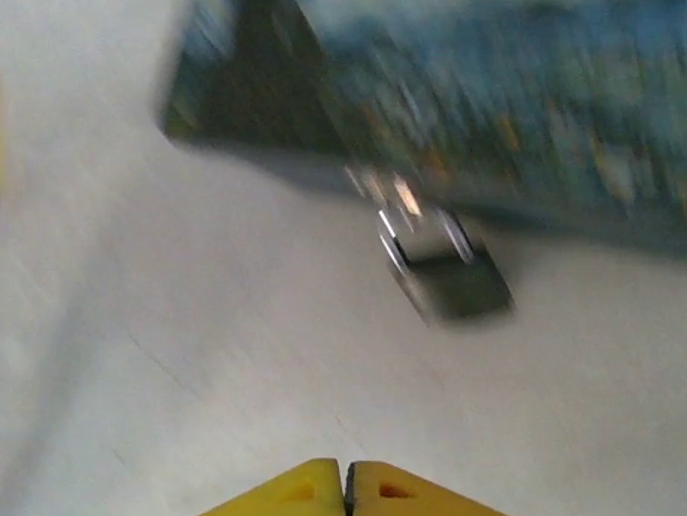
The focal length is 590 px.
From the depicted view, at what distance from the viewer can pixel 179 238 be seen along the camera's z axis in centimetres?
28.8

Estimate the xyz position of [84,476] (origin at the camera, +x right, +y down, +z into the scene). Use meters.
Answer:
(-0.134, 0.112, 0.297)

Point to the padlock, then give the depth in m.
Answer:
(445, 272), 0.182 m

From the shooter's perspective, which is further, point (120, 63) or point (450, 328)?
point (120, 63)

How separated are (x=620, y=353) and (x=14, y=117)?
0.387 metres

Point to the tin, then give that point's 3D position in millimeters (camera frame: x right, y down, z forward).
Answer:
(541, 80), at (43, -39, 130)

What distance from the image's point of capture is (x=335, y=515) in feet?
0.235

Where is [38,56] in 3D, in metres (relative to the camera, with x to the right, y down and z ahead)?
(-0.200, -0.132, 0.384)

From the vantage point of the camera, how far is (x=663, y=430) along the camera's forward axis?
0.171 m

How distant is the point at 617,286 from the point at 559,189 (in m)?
0.076

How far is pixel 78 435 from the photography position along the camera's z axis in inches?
11.96

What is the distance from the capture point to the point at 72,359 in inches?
12.44

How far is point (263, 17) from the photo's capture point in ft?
0.580

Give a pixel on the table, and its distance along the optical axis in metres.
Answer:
(91, 409), 0.302 metres

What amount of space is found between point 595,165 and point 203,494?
8.41 inches

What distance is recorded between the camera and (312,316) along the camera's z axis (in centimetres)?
24.1

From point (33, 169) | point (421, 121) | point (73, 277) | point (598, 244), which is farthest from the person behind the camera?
point (33, 169)

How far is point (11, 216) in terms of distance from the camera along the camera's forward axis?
37.1 cm

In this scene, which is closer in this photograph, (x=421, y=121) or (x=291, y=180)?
(x=421, y=121)

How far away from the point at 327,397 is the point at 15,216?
256 millimetres
